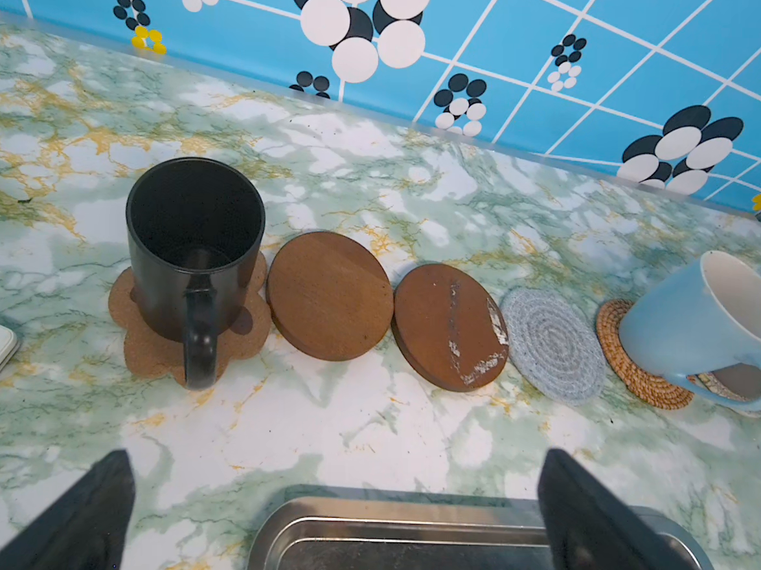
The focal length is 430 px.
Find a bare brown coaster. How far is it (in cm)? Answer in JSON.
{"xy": [330, 292], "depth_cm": 36.5}
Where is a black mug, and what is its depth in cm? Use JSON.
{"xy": [192, 206], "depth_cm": 30.4}
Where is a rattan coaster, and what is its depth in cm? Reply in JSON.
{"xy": [667, 397], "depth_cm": 41.1}
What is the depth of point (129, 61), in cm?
46.5
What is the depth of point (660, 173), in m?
0.651
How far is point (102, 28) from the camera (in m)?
0.495
